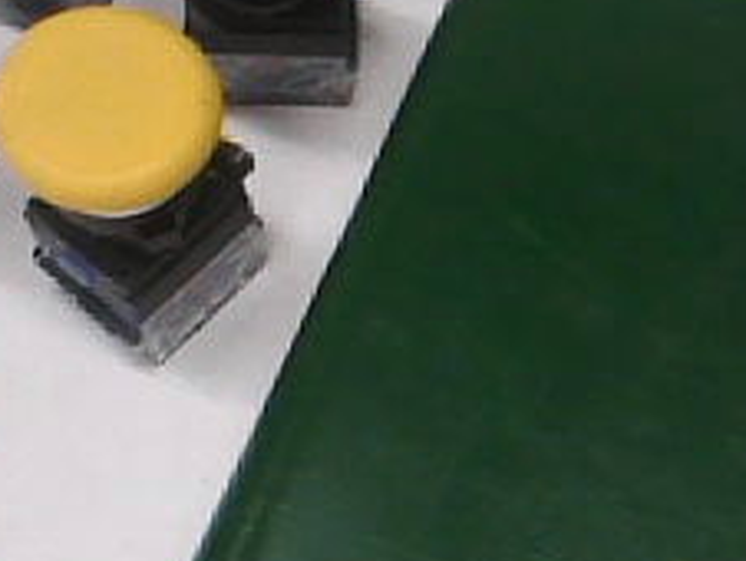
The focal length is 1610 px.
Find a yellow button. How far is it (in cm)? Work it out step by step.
Pixel: (100, 103)
Opposite edges: (27, 32), (181, 186)
Span in the image = √((181 - 27)² + (186 - 32)²) = 218 px
Actual span ≈ 3.8 cm
Distance = focal length · actual span / span in the image = 1610 · 3.8 / 218 = 28.1 cm
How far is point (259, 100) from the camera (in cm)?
35.6
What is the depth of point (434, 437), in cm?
26.6
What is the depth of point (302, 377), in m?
0.269
